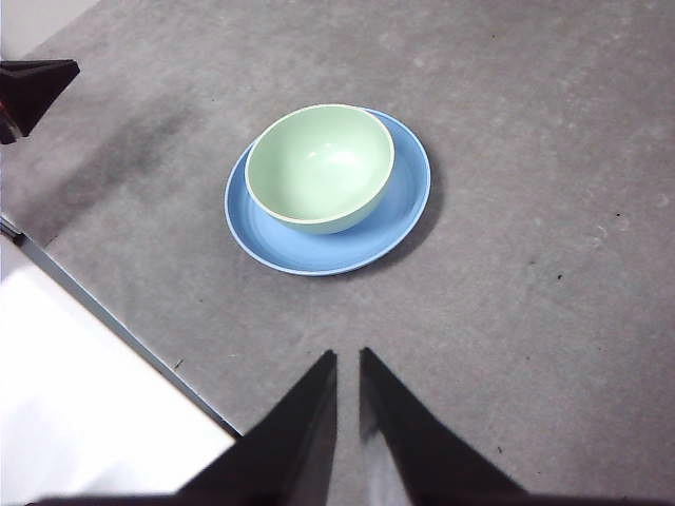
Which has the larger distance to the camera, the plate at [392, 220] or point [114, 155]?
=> My answer is point [114, 155].
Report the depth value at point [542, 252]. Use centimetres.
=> Close to 40.7 cm.
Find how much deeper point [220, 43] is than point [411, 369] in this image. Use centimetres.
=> 25.3 cm more distance.
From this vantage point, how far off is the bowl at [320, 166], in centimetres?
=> Depth: 47.4 cm.
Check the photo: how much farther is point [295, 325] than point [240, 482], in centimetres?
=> It's 34.1 cm farther away.
